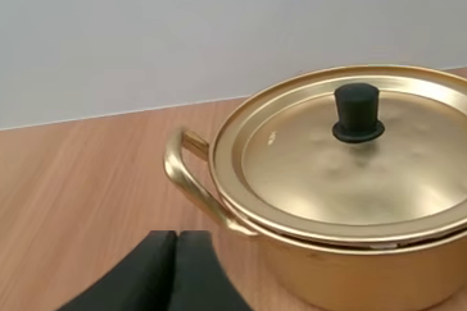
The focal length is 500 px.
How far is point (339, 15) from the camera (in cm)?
45.7
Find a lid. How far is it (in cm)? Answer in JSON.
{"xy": [416, 165], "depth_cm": 24.4}
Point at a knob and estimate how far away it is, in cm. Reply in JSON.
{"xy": [357, 114], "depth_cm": 25.9}
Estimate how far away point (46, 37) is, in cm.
47.5
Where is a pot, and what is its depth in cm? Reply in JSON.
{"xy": [379, 277], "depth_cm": 22.6}
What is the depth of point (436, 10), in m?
0.452
